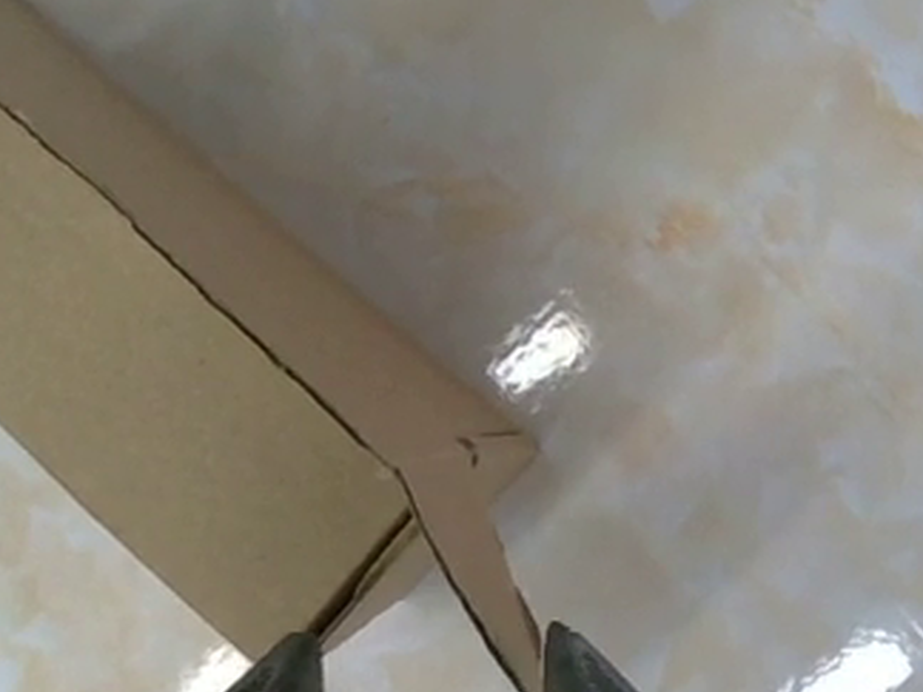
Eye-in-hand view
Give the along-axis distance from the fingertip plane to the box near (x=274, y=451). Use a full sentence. Along where the gripper points, the separation between its tips and the box near (x=274, y=451) is 4.0 centimetres.
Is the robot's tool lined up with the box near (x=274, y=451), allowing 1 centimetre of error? No.
